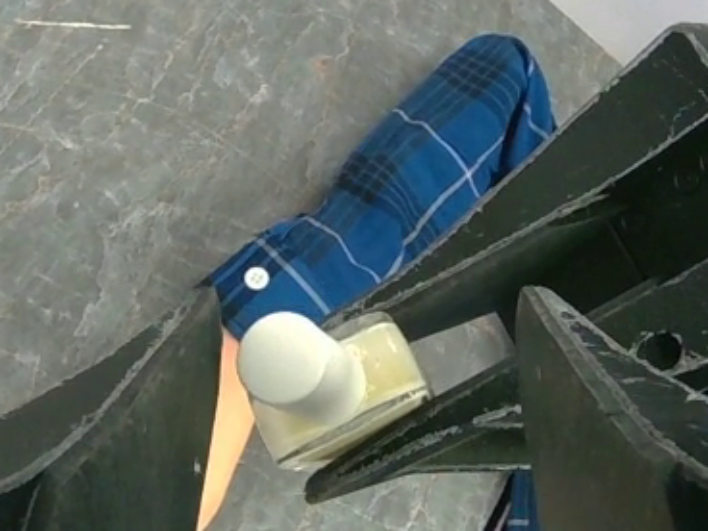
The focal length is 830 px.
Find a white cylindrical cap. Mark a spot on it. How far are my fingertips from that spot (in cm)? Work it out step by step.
Where the fingertips would meet: at (369, 306), depth ≈ 14.9 cm
White cylindrical cap: at (303, 374), depth ≈ 13.7 cm
Ahead = object depth - fingertip depth = 13.7 - 14.9 = -1.2 cm
Right of the fingertips ≈ -1.1 cm
Down from the fingertips ≈ 1.0 cm
Total distance = √(ahead² + right² + down²) = √((-1.2)² + (-1.1)² + 1.0²) = 1.9 cm
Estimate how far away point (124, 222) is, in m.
0.475
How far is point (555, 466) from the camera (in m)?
0.115
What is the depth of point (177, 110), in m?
0.527
